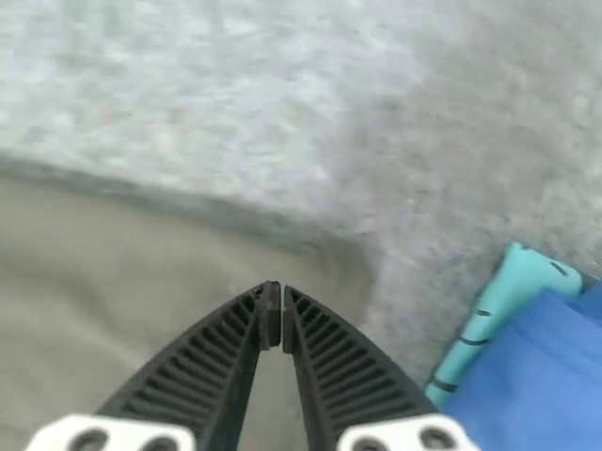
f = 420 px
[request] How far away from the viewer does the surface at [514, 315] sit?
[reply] ~17.3 cm.
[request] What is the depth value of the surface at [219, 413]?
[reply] ~8.1 cm.
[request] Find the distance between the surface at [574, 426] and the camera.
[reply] ~14.4 cm.
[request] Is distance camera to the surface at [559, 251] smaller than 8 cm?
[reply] Nope.
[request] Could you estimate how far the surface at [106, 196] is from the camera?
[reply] ~17.0 cm.
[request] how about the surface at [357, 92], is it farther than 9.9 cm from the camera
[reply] Yep.
